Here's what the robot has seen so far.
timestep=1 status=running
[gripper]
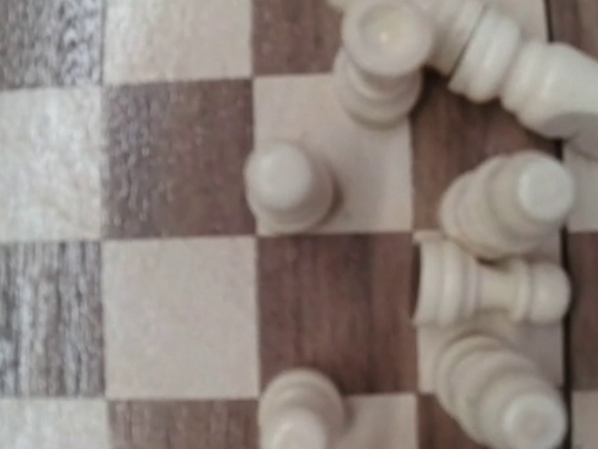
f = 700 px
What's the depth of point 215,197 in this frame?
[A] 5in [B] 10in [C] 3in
A
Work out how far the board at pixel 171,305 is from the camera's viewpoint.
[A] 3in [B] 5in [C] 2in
B
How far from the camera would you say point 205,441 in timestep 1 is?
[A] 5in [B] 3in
A
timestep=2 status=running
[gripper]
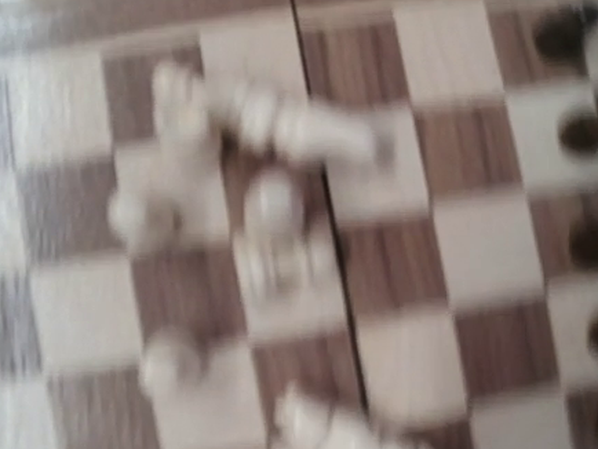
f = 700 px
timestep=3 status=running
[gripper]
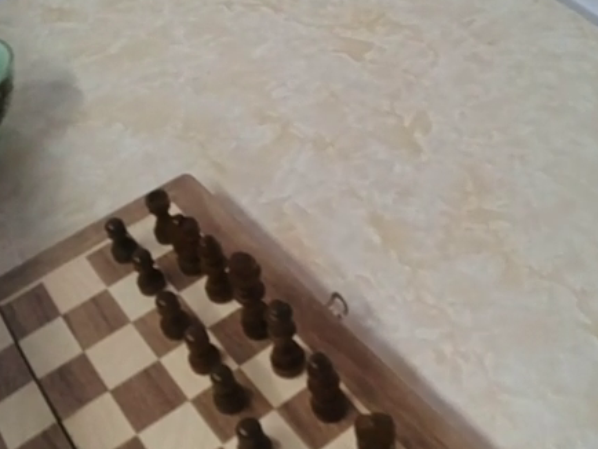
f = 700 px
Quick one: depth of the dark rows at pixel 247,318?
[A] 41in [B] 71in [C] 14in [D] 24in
C
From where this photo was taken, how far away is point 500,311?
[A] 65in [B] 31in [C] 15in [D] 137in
C
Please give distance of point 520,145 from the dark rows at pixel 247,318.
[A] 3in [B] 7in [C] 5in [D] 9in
D
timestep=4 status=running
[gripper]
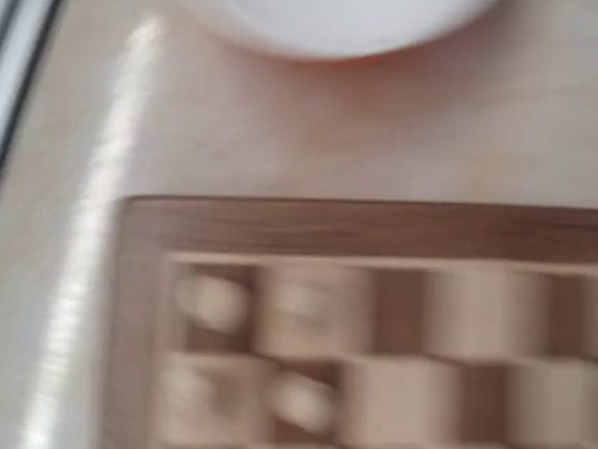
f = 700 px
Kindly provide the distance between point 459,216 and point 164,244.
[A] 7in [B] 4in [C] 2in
B
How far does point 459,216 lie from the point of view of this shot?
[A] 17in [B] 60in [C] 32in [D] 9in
D
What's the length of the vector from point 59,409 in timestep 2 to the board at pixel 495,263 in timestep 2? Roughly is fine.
5in.
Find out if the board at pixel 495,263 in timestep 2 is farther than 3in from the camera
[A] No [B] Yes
B
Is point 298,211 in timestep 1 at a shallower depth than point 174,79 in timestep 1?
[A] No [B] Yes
B
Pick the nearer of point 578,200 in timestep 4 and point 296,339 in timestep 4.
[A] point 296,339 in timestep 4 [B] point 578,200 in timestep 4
A
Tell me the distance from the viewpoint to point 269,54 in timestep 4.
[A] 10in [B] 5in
A
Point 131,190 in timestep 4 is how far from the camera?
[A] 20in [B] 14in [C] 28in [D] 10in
D
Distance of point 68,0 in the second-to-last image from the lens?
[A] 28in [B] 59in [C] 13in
A
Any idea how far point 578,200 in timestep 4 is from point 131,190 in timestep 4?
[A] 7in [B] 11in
A
